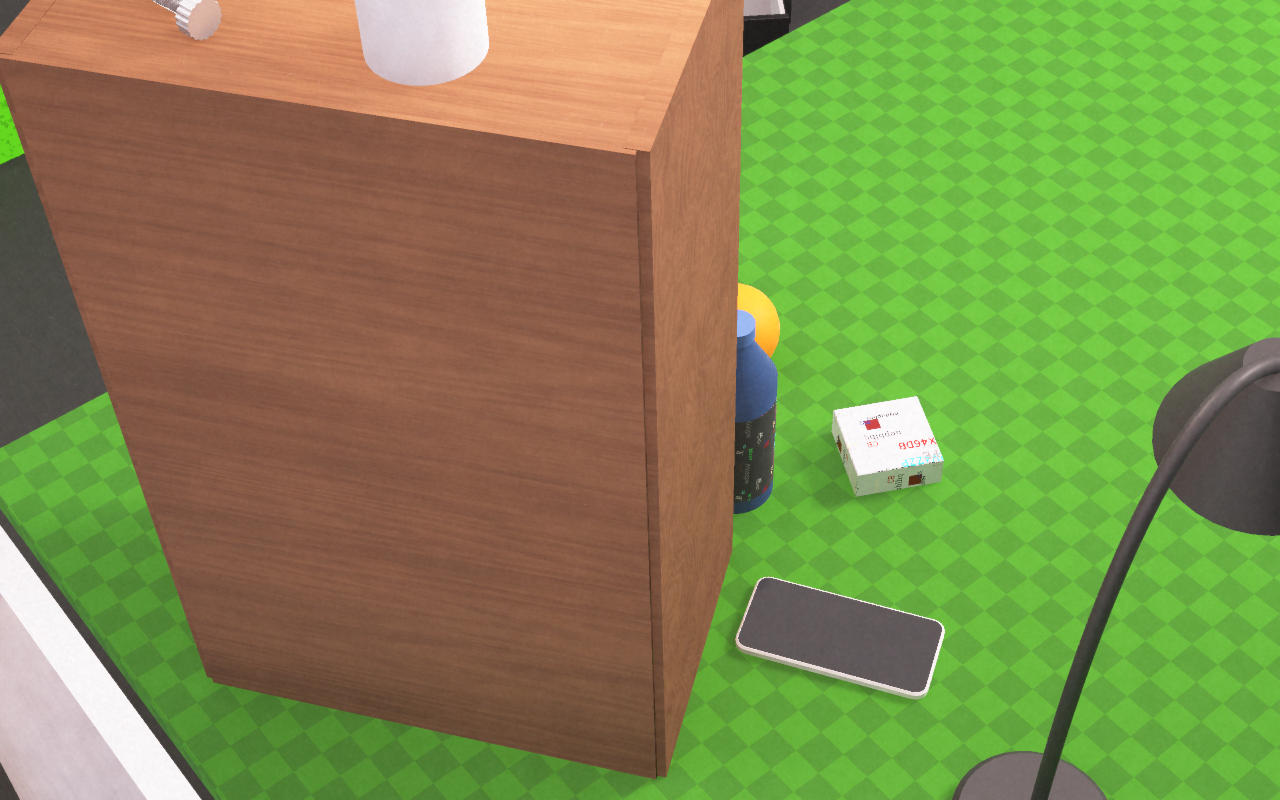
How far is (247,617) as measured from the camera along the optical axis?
135.4cm

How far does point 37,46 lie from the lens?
1.002m

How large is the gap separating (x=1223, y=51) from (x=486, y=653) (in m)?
1.115

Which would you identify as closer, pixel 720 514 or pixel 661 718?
pixel 661 718

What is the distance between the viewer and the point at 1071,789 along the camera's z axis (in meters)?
1.336

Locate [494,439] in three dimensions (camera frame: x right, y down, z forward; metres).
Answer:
(-0.089, 0.024, 1.125)

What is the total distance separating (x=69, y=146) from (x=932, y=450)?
30.86 inches

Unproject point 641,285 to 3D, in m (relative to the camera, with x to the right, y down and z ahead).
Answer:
(0.001, -0.062, 1.000)

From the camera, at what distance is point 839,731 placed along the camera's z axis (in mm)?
1395

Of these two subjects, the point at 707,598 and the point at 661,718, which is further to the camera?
the point at 707,598

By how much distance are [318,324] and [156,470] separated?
0.227 metres

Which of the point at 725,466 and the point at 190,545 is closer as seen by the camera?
the point at 190,545

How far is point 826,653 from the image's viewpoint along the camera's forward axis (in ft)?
4.702

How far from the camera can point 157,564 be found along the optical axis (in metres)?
1.519

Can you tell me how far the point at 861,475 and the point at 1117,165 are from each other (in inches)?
20.12

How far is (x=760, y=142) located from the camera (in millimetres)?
1866

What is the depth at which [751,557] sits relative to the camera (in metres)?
1.509

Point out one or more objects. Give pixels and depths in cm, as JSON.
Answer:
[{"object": "box", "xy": [887, 446], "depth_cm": 154.8}]
